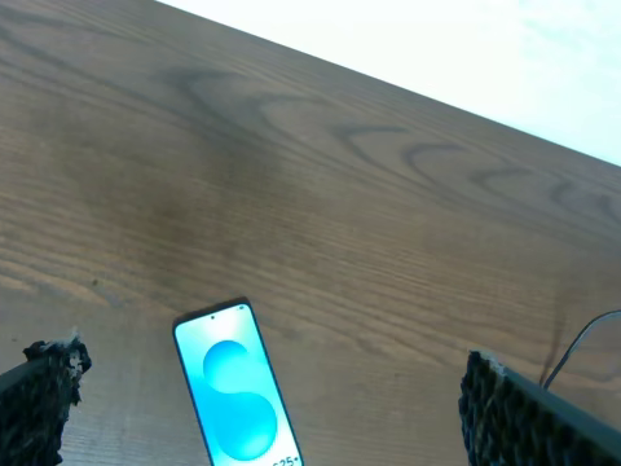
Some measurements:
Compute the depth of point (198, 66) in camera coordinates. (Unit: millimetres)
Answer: 469 millimetres
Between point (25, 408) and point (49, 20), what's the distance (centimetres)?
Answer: 48.4 centimetres
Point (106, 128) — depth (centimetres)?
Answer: 40.5 centimetres
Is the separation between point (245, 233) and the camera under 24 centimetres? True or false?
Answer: false
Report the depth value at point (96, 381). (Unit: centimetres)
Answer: 33.3 centimetres
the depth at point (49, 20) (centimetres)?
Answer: 41.8 centimetres
